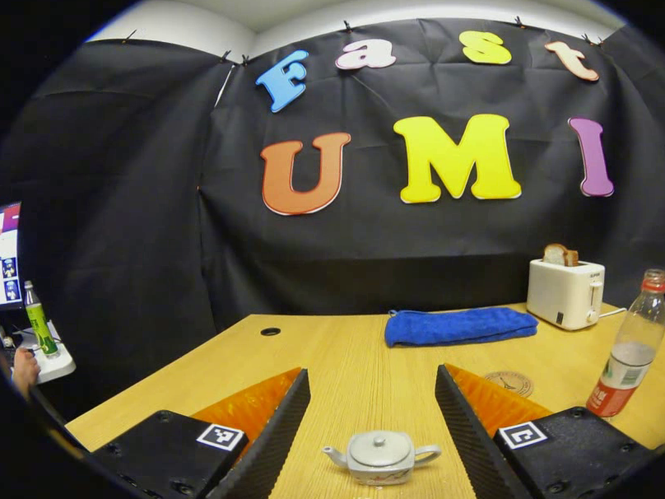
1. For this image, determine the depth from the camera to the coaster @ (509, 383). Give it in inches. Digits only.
10.4
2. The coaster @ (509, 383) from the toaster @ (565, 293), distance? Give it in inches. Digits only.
10.5
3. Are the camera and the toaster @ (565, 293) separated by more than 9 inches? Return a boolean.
true
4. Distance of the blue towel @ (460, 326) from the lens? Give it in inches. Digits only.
18.7
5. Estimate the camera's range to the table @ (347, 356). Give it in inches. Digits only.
17.9
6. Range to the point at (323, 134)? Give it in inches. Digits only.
30.1
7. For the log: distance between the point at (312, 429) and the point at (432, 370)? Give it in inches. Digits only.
8.9
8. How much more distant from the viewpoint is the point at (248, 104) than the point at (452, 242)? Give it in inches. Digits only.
10.2
